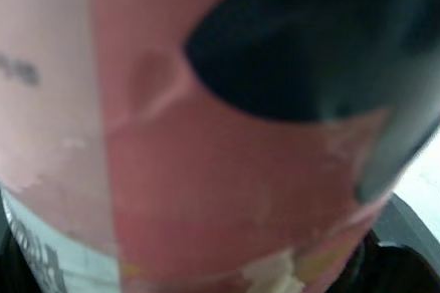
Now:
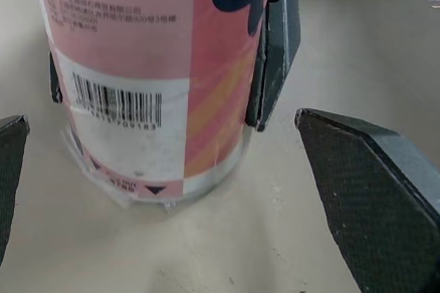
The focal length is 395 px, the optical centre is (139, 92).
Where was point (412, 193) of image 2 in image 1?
on the gripper
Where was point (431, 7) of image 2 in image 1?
out of view
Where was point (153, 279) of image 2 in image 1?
out of view
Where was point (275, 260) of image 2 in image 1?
out of view
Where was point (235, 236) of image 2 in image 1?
out of view
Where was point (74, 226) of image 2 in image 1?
out of view
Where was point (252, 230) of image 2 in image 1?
out of view
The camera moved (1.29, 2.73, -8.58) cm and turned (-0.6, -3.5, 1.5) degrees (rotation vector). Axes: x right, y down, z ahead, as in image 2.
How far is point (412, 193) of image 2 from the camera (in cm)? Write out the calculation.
In image 1: it moves with the camera, so can't triangulate
Estimated depth ≈ 6.2 cm
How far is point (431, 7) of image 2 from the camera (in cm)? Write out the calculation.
In image 1: out of view, so can't triangulate
Estimated depth ≈ 21.4 cm
